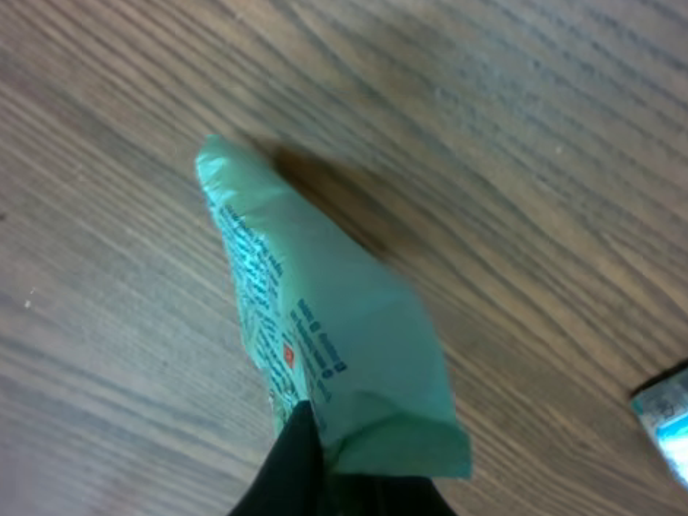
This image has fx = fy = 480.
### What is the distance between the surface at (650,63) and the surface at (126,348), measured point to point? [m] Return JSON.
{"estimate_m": 0.226}

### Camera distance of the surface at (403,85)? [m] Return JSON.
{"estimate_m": 0.161}

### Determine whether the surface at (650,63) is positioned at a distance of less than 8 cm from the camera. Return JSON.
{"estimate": false}

